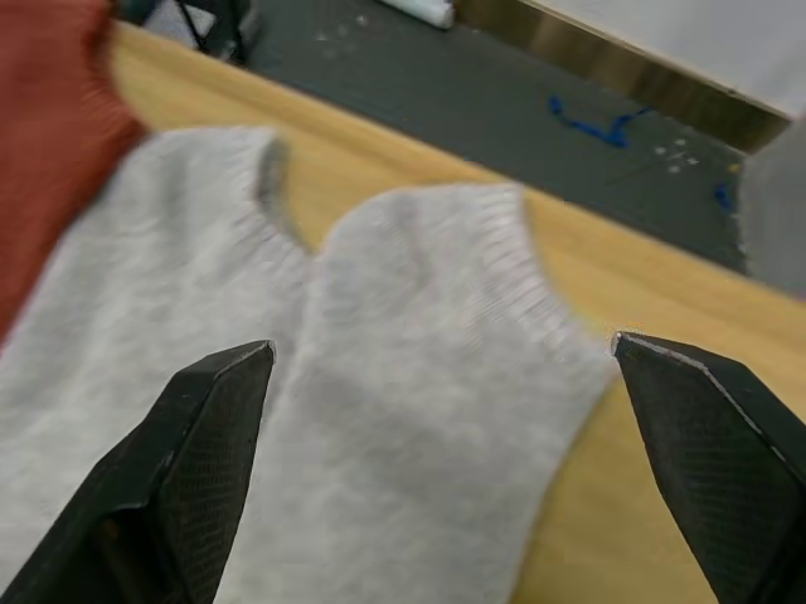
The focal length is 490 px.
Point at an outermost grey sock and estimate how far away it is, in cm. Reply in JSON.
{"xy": [446, 380], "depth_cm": 13.3}
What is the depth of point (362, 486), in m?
0.126
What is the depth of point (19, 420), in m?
0.132
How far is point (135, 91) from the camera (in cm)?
17.0
